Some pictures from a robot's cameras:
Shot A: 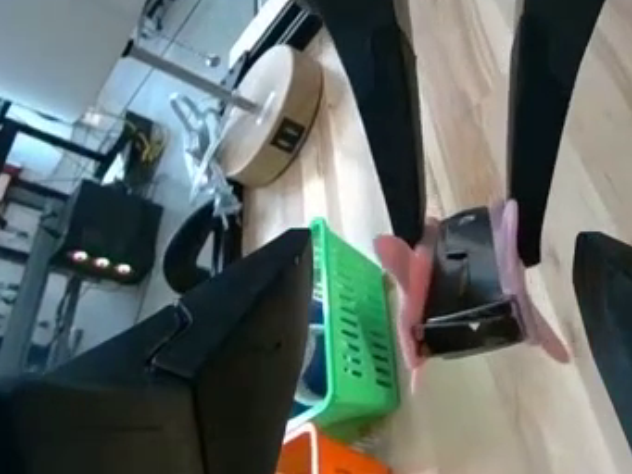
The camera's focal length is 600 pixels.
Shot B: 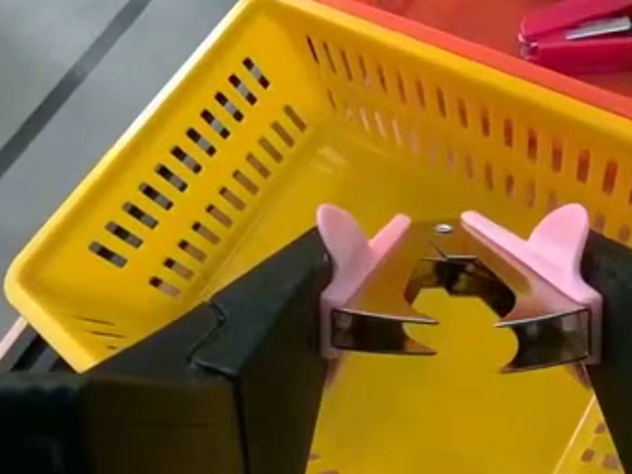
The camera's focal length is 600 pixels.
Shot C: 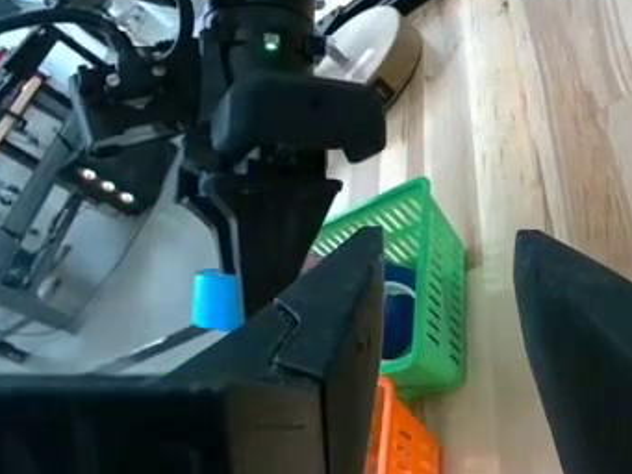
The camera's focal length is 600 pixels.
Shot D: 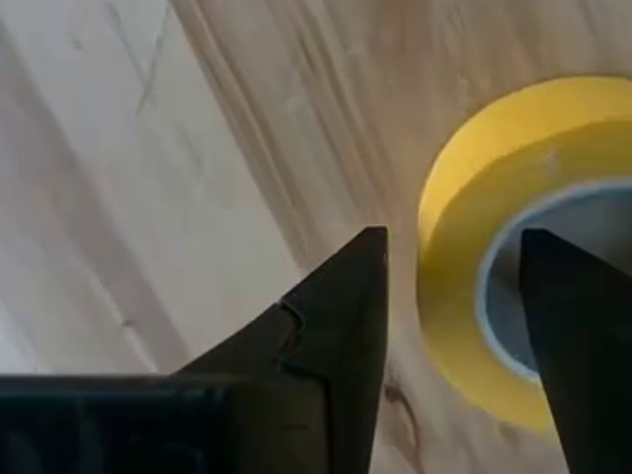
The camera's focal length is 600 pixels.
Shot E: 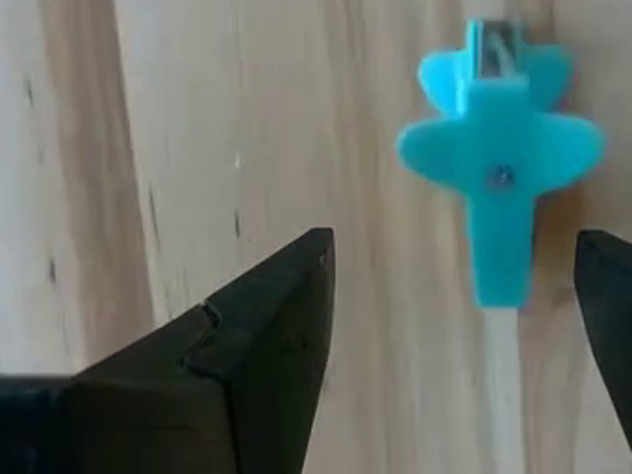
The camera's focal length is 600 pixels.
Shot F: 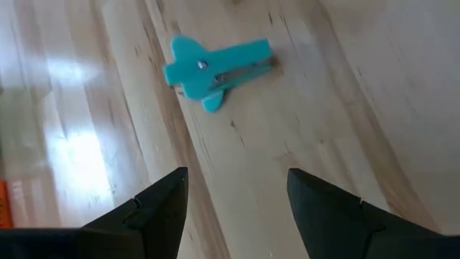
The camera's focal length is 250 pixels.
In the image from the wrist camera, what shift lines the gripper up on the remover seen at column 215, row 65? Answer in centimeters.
left by 1.1 cm, up by 4.8 cm
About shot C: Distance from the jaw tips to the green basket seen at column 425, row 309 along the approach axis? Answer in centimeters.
15.7 cm
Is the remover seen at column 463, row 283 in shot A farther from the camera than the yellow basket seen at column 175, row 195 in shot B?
nope
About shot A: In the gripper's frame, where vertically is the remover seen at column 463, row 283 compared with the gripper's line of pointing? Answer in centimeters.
down by 0.1 cm
